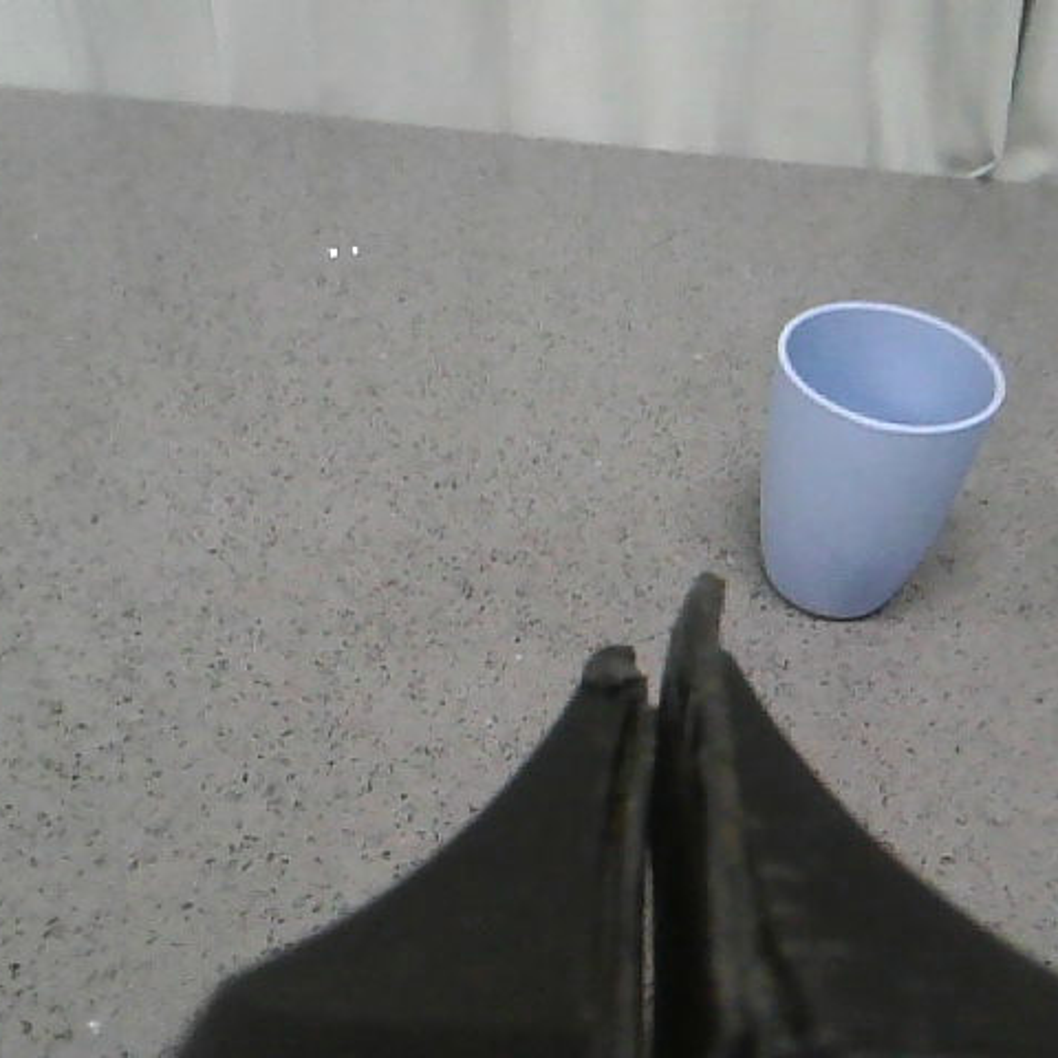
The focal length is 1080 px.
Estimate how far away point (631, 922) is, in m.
0.08
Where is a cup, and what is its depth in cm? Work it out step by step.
Location: (884, 395)
Edge pixels: (783, 596), (918, 311)
Apparent size = √((918 - 783)² + (596 - 311)²) = 315 px
Real size ≈ 11.9 cm
Distance from the camera = focal length × real size / apparent size = 1080 × 11.9 / 315 = 40.8 cm
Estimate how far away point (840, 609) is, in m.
0.41
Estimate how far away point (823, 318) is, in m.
0.40
